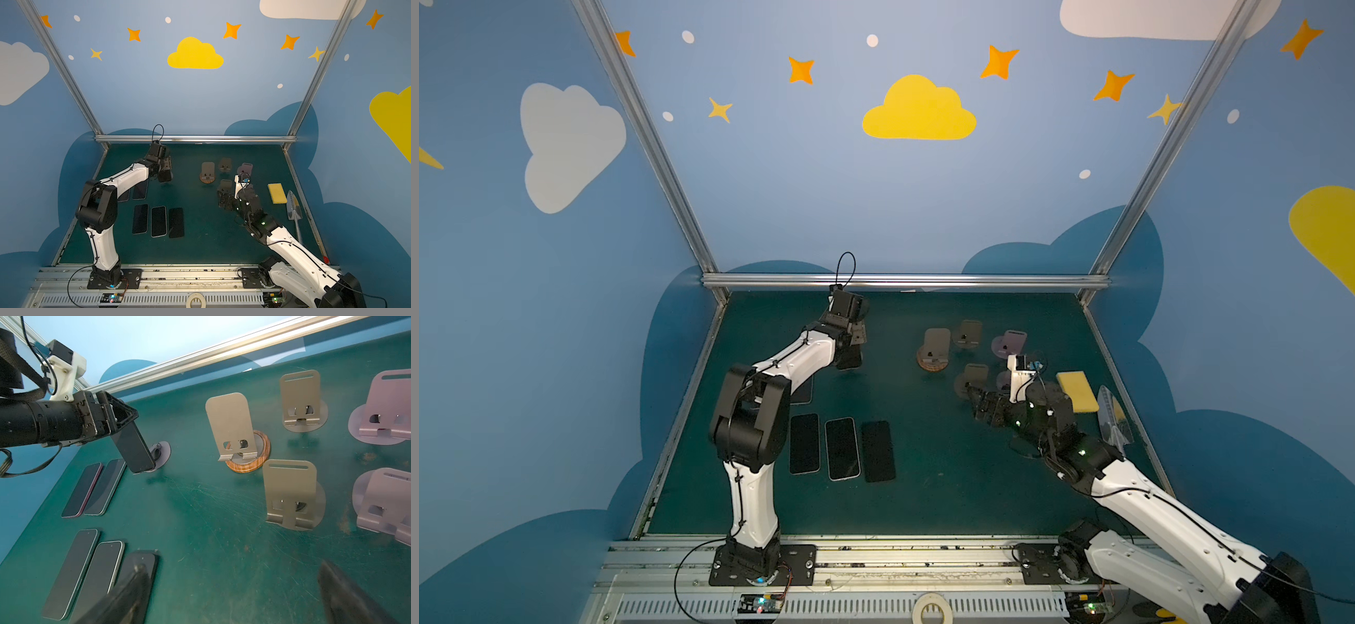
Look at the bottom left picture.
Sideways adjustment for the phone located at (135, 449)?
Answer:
left by 0.199 metres
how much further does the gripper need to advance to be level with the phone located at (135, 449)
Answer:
0.308 metres
